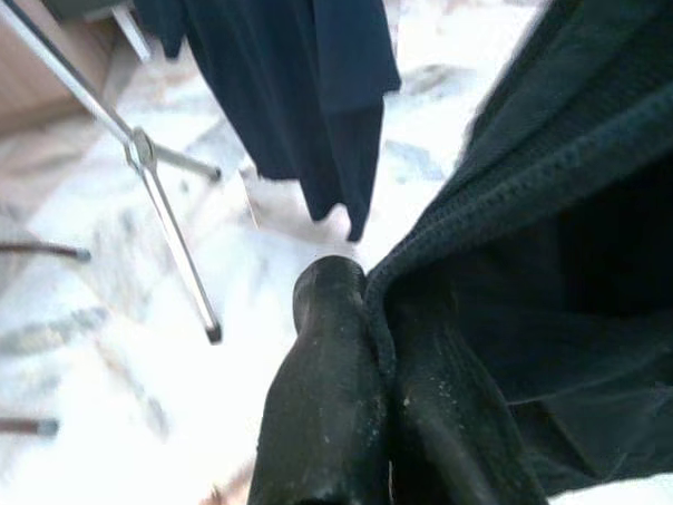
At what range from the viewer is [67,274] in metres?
1.020

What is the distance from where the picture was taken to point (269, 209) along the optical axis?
1.012 meters

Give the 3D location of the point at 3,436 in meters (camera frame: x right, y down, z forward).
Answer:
(-0.639, 0.353, 0.845)

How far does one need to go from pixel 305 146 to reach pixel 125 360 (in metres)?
0.560

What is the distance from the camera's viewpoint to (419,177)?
990 mm

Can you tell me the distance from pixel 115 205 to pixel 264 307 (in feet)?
1.734

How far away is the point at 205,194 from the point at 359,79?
695mm

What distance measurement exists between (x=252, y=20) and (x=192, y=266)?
448mm

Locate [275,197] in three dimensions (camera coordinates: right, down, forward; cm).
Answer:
(-14.0, -12.4, 102.9)

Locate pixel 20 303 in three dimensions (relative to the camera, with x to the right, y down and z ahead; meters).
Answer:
(-0.720, 0.117, 1.006)

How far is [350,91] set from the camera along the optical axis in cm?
48.7

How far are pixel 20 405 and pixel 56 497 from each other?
8.32 inches

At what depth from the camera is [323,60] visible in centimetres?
45.6

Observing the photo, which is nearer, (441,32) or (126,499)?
(126,499)

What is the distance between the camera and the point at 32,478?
2.592 feet

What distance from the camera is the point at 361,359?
0.198ft

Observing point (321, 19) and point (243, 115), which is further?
point (243, 115)

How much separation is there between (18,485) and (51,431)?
96 mm

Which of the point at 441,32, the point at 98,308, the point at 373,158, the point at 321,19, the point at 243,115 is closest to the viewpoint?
the point at 321,19

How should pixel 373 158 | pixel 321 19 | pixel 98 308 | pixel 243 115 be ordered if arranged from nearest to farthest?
pixel 321 19 → pixel 373 158 → pixel 243 115 → pixel 98 308

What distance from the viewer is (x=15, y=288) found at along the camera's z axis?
1.035 metres

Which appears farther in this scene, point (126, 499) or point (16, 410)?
point (16, 410)

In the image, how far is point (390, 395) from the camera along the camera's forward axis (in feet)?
0.197
